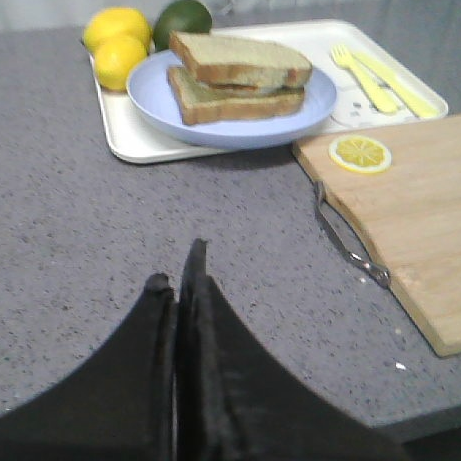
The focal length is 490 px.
What's the camera's distance to the plate at 148,86? Reply in plain English.
=> Somewhere near 22.2 inches.
Which is closer: the sandwich at 230,78, the light wooden cutting board at 426,216? Reply in plain English.
=> The closer one is the light wooden cutting board.
Give me the longest visible dimension of the sandwich at 230,78. Reply in plain English.
=> About 6.1 inches.
Please determine how far apart the sandwich at 230,78 and the light wooden cutting board at 426,216 are. Reply in plain English.
=> Around 8.6 inches.
